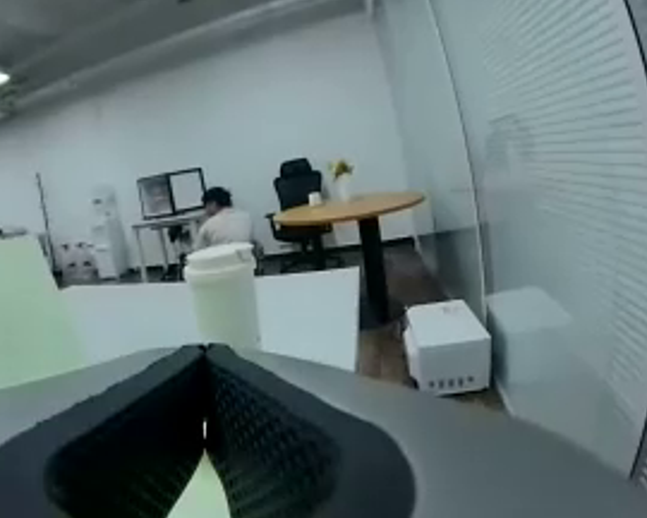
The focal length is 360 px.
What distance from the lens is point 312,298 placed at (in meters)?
0.771

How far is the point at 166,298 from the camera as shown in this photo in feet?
3.058

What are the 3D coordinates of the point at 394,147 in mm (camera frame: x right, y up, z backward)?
(747, 1091, -3675)

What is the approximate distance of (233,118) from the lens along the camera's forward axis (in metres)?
3.794

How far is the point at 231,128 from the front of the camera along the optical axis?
3816 millimetres

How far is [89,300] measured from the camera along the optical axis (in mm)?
943

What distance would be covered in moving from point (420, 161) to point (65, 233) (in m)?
4.693

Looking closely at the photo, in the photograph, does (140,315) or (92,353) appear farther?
(140,315)

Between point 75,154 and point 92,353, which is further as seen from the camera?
point 75,154

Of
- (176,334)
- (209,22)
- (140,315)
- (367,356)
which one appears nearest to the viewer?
(176,334)

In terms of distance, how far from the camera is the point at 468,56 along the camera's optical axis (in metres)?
1.198

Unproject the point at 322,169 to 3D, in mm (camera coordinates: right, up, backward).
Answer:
(10, 930, -3813)

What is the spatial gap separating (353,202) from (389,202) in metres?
0.348

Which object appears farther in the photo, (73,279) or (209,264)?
(73,279)

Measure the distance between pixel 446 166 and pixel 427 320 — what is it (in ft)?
2.566

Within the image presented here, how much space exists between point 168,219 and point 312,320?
320.6 cm

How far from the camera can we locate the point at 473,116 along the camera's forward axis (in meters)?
1.340

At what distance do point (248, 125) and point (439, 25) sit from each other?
2815 mm

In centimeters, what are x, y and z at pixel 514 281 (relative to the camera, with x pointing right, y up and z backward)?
(65.8, -9.5, -129.8)

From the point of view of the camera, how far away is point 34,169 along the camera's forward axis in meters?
4.189

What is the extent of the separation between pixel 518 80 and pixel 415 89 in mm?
1456

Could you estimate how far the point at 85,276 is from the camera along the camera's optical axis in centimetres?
442.1

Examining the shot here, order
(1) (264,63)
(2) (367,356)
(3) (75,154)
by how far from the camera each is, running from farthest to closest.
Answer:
(3) (75,154), (1) (264,63), (2) (367,356)
